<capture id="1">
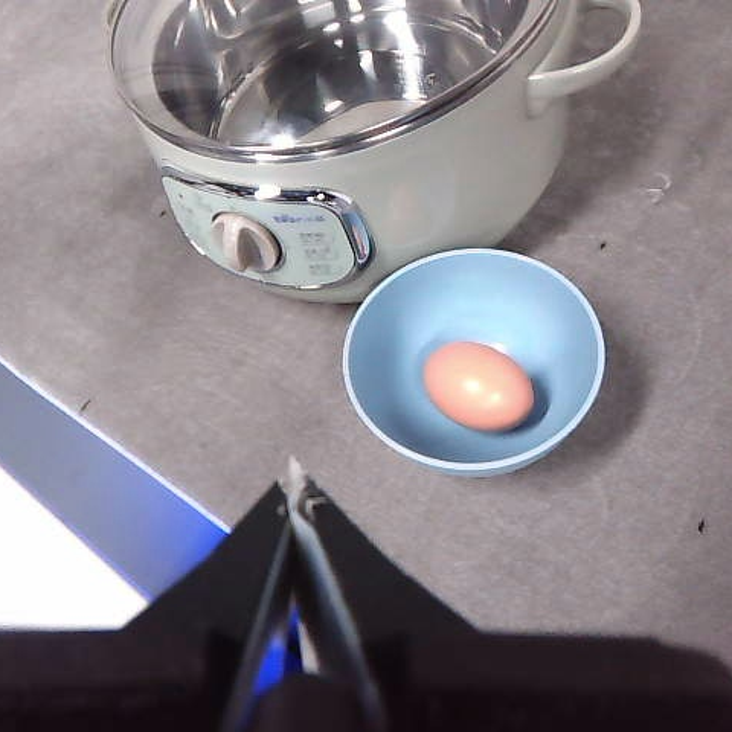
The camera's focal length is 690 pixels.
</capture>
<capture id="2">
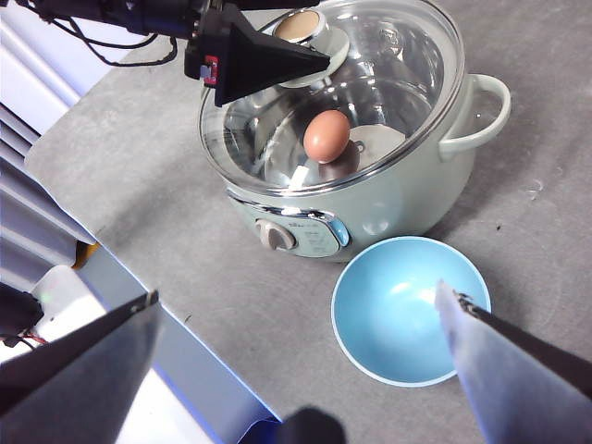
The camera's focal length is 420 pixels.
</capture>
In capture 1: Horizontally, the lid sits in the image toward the left.
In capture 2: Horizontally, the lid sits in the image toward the right.
